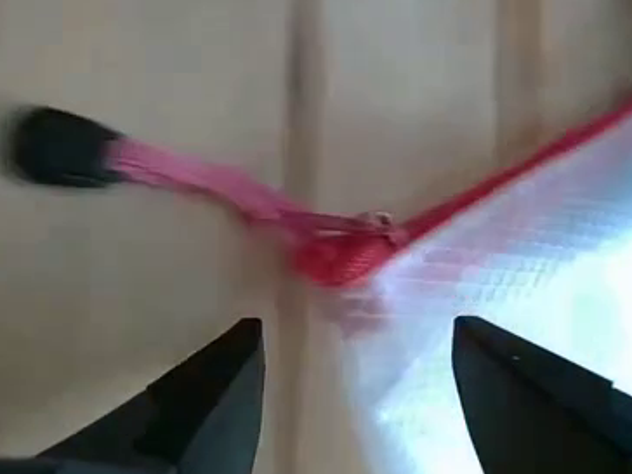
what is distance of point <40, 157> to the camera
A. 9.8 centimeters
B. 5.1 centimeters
A. 9.8 centimeters
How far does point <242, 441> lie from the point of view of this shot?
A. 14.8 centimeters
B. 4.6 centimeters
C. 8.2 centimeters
C. 8.2 centimeters
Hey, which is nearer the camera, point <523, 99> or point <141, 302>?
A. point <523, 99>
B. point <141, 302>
B. point <141, 302>
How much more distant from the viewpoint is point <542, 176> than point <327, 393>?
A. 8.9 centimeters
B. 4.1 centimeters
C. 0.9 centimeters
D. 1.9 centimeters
B. 4.1 centimeters
